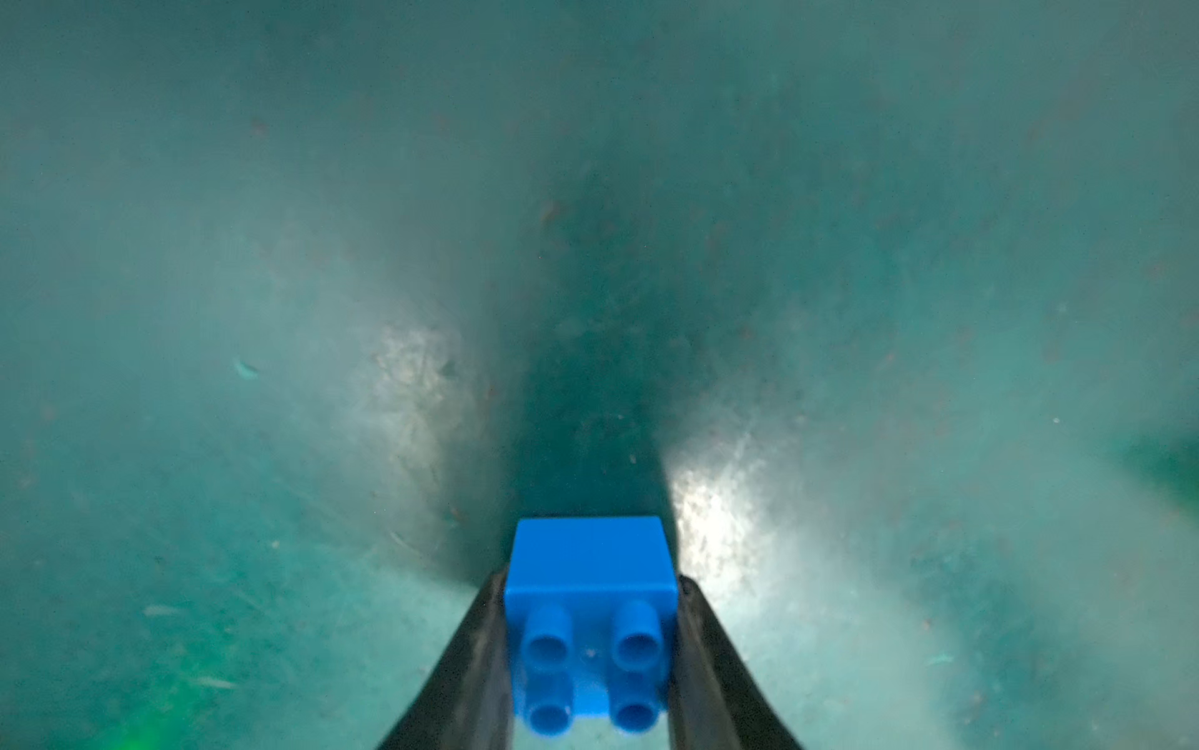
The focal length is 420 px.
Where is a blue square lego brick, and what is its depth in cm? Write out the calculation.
Position in the image: (593, 587)
Opposite edges: (507, 627), (674, 624)
Span in the image = √((674 − 507)² + (627 − 624)²) = 167 px
Physical span ≈ 3.1 cm
Distance from the camera = focal length × physical span ÷ span in the image = 420 × 3.1 ÷ 167 = 7.8 cm
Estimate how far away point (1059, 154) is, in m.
0.072
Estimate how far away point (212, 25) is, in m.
0.065
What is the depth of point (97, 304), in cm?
7.7
